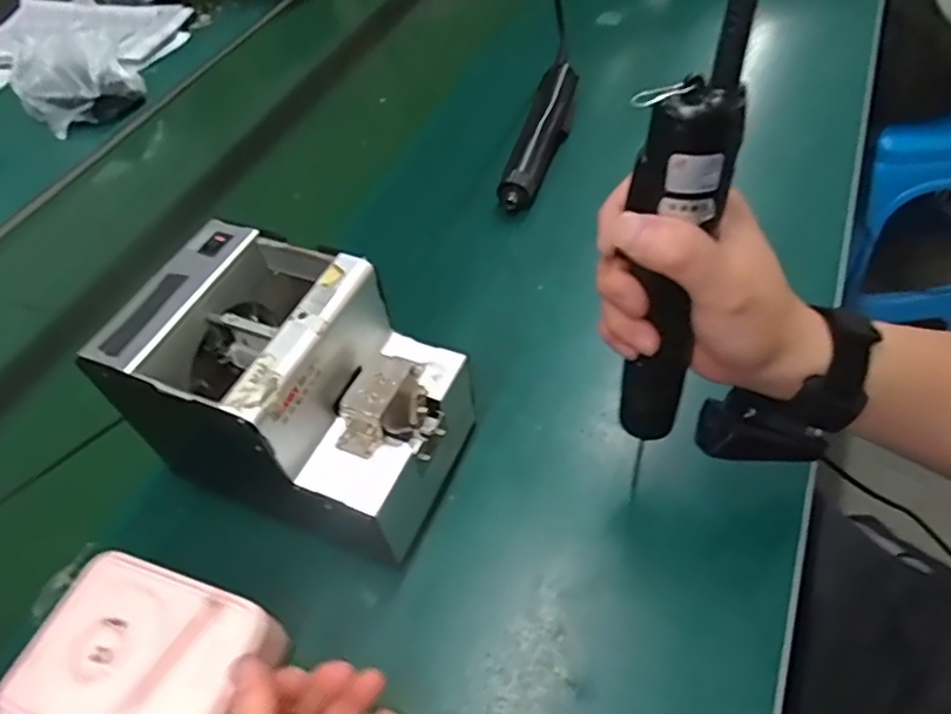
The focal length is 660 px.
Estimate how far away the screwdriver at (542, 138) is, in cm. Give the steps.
Edge pixels: (570, 64), (508, 213)
Actual size across the line of sight ≈ 16.6 cm
Size in the image = sqrt((570 - 508)^2 + (213 - 64)^2) = 161 px
Distance from the camera = focal length * actual size / size in the image = 660 * 16.6 / 161 = 68.0 cm
